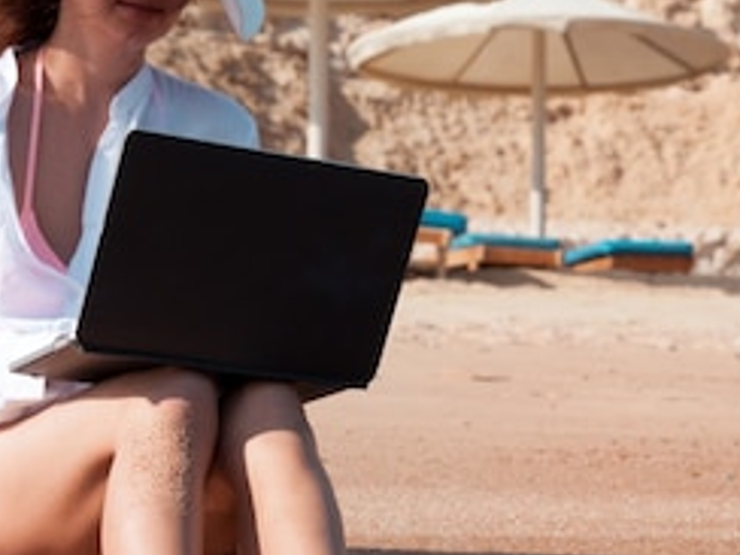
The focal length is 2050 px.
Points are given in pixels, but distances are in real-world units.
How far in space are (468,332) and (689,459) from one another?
429 cm

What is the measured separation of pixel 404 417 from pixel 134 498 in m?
3.47

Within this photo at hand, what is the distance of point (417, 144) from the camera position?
24462mm

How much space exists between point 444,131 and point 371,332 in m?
22.1

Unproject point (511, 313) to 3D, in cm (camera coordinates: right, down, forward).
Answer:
(70, 18, 1023)

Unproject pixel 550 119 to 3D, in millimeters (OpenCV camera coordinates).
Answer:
(2217, -1939, 25117)

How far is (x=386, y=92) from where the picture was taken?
25239 mm

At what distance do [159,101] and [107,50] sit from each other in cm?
11

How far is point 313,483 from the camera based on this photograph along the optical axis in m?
2.67

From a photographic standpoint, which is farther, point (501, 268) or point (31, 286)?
point (501, 268)

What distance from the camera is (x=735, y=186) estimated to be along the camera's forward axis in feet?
77.0

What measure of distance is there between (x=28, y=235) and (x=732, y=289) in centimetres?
964

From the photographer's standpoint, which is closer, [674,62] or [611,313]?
[611,313]

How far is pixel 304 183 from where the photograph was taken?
2.66 meters

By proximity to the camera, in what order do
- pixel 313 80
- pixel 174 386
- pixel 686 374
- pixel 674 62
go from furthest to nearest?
pixel 674 62 > pixel 313 80 > pixel 686 374 > pixel 174 386

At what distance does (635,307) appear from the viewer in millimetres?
10902

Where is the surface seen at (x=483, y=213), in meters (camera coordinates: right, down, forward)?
(1.29, -0.72, 23.19)

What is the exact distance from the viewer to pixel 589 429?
19.6 feet

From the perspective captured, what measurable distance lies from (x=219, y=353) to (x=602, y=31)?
1375cm

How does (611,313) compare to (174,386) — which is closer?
(174,386)

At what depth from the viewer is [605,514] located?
14.3 ft

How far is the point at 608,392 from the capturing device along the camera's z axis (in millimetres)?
7216

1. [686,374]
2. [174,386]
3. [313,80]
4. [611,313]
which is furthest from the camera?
[313,80]
